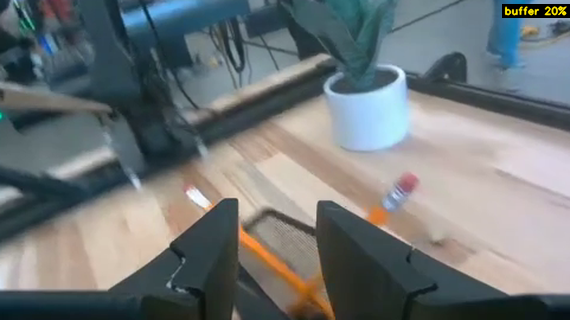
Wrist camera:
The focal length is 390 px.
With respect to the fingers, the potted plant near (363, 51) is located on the right.
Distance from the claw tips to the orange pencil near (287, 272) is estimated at 12.2 cm.
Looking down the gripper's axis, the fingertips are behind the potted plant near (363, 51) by 33.3 cm.
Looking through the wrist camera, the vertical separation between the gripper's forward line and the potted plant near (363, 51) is 0.7 cm up.
